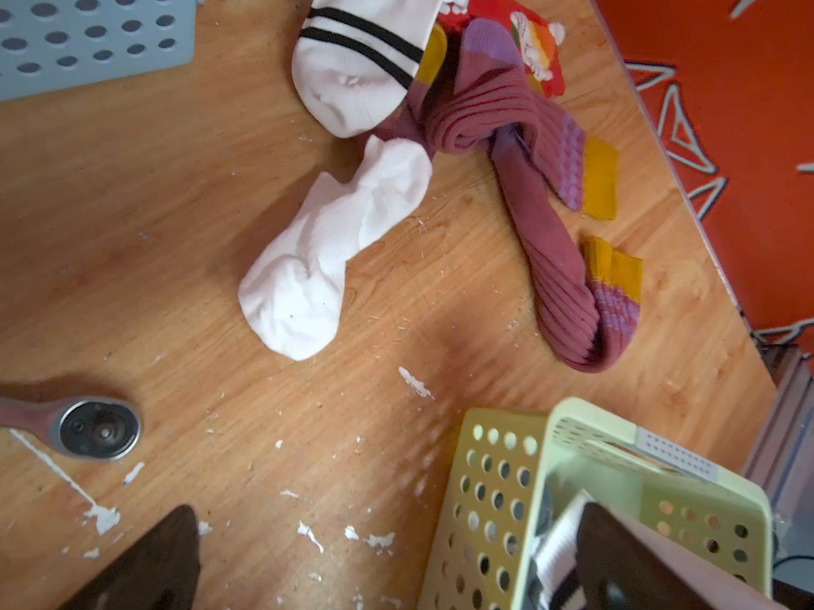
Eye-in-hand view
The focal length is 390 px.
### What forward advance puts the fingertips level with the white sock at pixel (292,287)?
roughly 12.5 cm

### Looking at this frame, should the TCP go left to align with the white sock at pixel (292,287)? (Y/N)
Y

